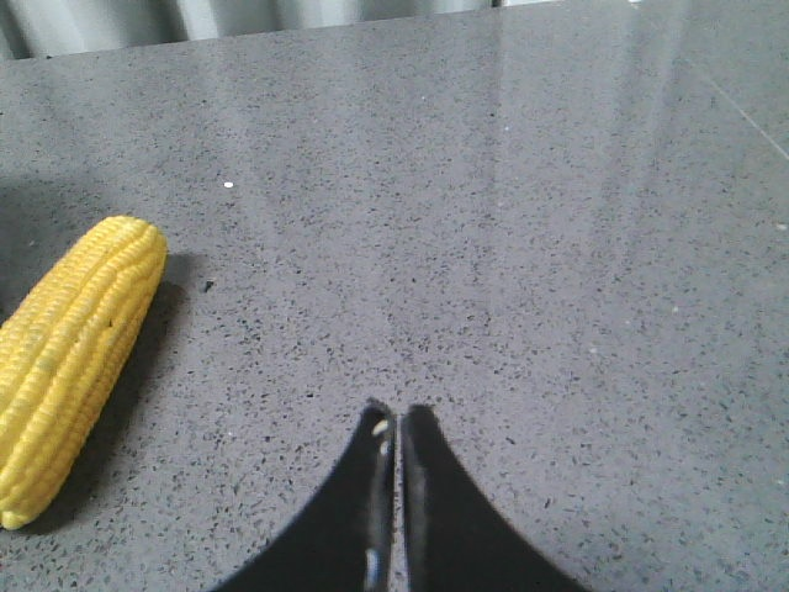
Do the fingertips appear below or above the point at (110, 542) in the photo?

In the photo, the fingertips are above the point at (110, 542).

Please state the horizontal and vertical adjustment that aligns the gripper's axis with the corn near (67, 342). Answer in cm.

The gripper should go 13.3 cm to the left and 3.8 cm down.

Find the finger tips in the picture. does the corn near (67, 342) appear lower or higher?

The corn near (67, 342) is higher in the picture.

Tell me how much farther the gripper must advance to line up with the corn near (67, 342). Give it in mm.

Estimated 125 mm.

